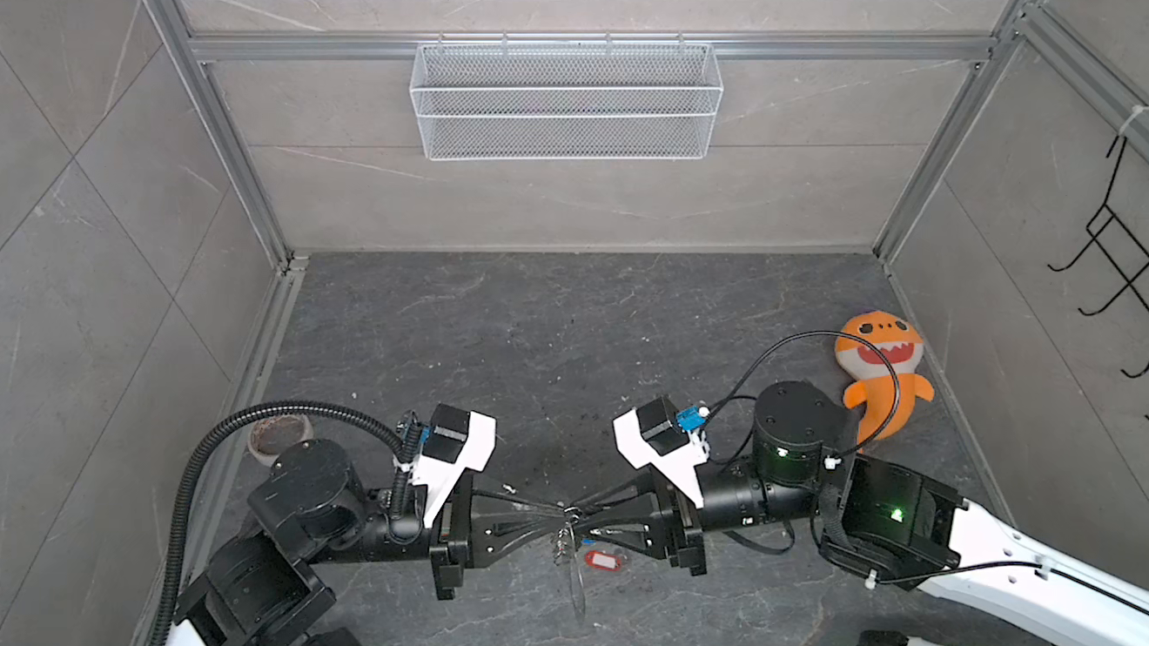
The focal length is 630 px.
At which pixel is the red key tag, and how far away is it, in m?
(598, 559), 0.858 m
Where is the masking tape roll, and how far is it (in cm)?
(272, 435), 98.2 cm
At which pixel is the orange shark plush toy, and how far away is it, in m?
(881, 351), 0.982 m
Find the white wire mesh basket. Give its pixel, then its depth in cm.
(465, 110), 95.2 cm
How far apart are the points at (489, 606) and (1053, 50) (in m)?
1.037
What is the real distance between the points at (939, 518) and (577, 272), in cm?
80.8
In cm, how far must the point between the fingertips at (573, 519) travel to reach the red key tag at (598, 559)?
36.5
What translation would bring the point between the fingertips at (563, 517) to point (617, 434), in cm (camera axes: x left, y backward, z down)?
-4.0, 4.9, -7.8
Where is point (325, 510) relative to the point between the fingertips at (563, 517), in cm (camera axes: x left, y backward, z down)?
16.5, 8.7, -3.4
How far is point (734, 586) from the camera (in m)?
0.843
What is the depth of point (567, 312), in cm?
113.6
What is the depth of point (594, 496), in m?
0.532
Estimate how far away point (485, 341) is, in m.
1.094
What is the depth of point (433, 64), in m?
0.934
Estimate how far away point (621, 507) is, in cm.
50.8
